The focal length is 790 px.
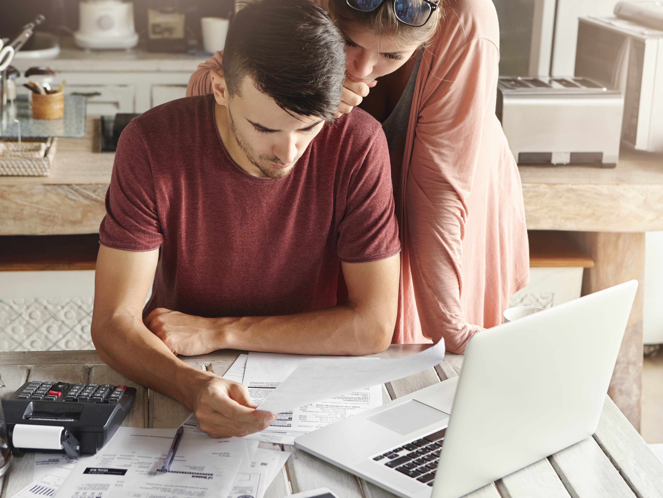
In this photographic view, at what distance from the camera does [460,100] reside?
1.32 m

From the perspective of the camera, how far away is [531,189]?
6.71ft

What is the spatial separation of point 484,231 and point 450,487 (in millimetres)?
778

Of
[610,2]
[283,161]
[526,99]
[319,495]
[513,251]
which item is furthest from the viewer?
[610,2]

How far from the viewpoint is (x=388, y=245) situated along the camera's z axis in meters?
1.26

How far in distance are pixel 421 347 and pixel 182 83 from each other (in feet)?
7.19

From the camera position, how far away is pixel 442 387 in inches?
43.4

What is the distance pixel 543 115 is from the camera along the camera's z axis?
2117 millimetres

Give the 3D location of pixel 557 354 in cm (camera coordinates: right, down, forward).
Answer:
(25, 12, 87)

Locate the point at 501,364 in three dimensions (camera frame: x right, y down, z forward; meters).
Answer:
(0.18, 0.12, 0.81)

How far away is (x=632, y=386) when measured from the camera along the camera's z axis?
7.27ft

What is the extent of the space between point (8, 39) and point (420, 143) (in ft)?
5.14

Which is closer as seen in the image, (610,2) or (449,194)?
(449,194)

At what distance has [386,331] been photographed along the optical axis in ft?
4.06

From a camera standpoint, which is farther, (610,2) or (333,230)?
(610,2)

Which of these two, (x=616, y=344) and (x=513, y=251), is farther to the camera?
(x=513, y=251)

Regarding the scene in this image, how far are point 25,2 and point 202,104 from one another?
2.56 metres

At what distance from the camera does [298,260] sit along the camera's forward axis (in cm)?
133

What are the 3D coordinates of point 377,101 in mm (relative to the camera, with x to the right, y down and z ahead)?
(90, -285, 1514)

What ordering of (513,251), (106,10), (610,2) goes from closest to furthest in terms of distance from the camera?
1. (513,251)
2. (610,2)
3. (106,10)

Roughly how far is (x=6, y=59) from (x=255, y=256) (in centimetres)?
145

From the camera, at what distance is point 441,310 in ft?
4.41

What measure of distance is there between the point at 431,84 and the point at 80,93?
84.8 inches
